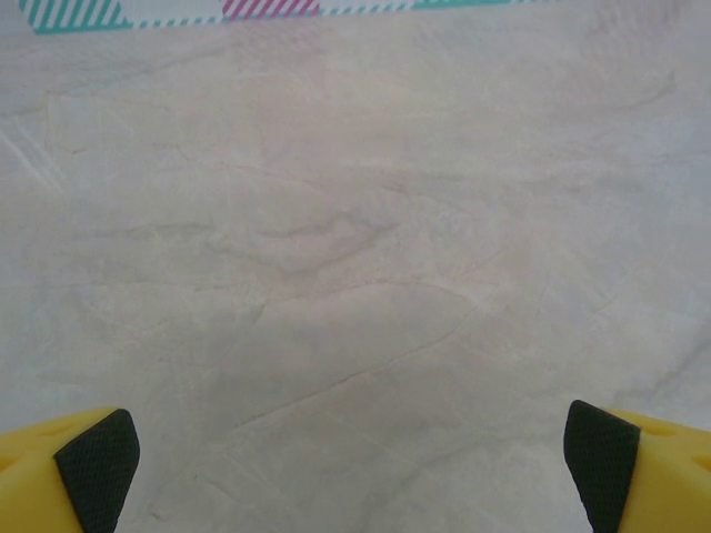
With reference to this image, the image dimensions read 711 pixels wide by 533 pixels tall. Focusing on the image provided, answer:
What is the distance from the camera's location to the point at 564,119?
28.1 centimetres

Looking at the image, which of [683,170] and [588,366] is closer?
[588,366]

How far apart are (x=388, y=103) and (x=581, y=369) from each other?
20.5cm

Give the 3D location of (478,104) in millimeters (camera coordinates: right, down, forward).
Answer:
(87, -110, 293)

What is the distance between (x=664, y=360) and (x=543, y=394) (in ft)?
0.189

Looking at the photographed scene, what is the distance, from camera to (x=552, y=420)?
174 millimetres

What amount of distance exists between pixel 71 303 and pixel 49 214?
70 mm

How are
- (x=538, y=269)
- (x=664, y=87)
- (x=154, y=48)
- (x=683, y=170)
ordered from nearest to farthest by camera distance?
(x=538, y=269), (x=683, y=170), (x=664, y=87), (x=154, y=48)

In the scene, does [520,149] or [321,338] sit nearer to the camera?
[321,338]

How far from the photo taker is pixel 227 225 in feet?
0.785

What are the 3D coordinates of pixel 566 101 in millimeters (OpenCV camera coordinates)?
(146, -112, 292)

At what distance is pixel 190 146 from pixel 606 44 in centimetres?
31.7

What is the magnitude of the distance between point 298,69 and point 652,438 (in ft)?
1.046

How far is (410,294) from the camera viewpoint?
210mm

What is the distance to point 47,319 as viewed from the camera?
209 mm

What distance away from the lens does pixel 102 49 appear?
0.353m

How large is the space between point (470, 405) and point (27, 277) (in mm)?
228

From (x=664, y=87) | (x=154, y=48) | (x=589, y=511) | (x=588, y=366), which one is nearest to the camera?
(x=589, y=511)

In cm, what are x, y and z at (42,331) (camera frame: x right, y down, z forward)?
(-14.6, 3.0, 20.5)

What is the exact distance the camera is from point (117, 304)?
21.3cm

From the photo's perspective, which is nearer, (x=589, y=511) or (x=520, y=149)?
(x=589, y=511)

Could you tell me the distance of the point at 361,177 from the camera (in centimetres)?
25.7

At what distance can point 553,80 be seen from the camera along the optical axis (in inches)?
12.04
